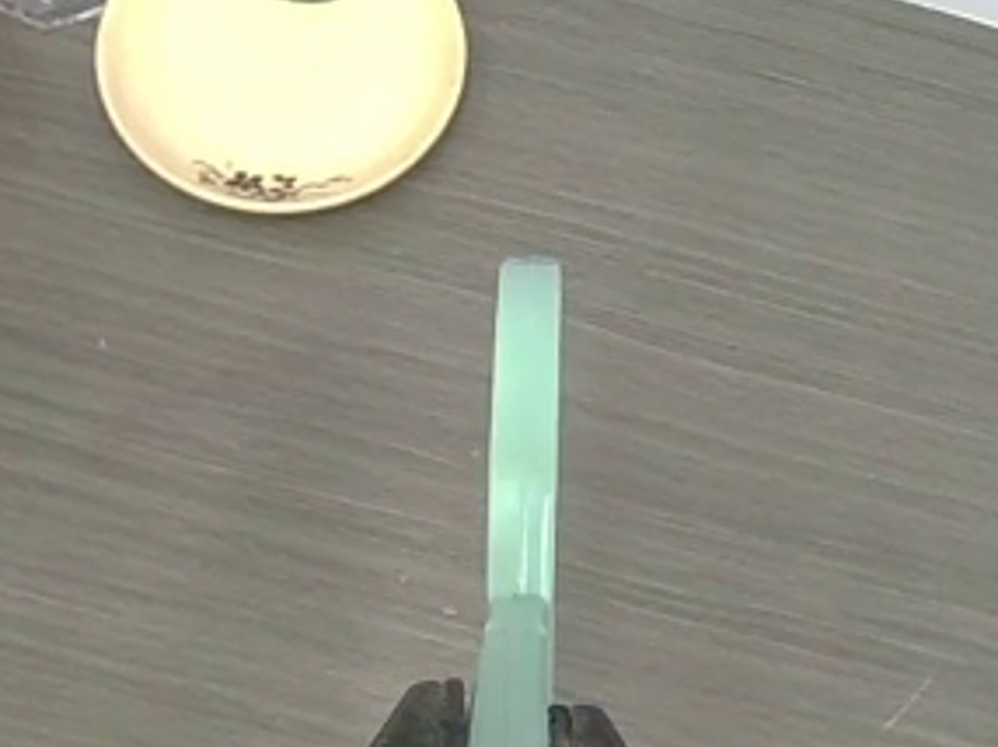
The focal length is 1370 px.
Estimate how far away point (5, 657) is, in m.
0.500
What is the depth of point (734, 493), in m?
0.537
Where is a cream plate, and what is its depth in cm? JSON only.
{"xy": [284, 40], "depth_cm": 57.7}
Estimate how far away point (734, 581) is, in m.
0.527
